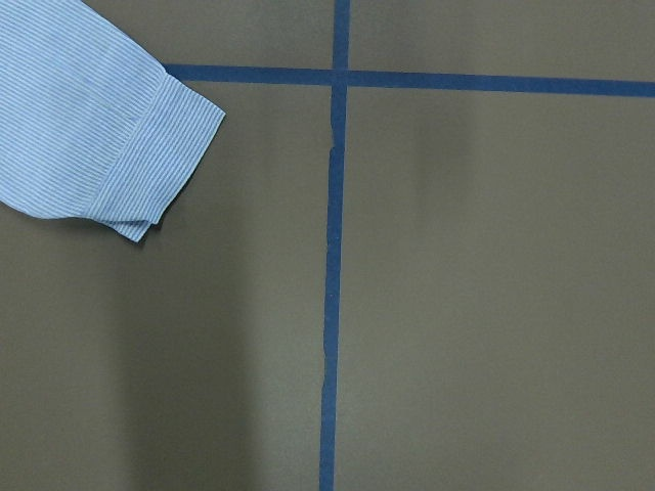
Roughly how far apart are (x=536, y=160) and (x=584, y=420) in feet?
0.60

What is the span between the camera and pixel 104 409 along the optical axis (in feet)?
1.04

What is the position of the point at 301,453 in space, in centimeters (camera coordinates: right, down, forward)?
(-1.9, 14.4, 32.4)

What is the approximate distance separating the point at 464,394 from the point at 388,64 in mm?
226

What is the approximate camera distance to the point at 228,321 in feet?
1.03

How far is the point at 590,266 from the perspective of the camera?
320mm

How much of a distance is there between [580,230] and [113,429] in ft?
1.12

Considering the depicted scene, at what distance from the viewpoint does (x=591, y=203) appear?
31.6 centimetres

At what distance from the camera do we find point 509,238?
0.32m

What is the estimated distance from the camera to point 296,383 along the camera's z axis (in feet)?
1.05

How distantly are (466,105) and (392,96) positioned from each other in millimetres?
48

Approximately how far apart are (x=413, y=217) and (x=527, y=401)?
15.1cm

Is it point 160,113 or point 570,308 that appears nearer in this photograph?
point 160,113

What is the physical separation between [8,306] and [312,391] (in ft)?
0.68

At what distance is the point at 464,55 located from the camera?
0.30 metres

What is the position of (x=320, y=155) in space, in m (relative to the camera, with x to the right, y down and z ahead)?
(-0.005, -0.057, 0.307)

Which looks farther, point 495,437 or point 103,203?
point 495,437

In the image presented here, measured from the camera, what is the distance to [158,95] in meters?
0.30

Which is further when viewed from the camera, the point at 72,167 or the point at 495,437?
the point at 495,437

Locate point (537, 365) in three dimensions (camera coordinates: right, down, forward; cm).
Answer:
(14.3, 8.4, 32.4)

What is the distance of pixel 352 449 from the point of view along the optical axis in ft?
1.07
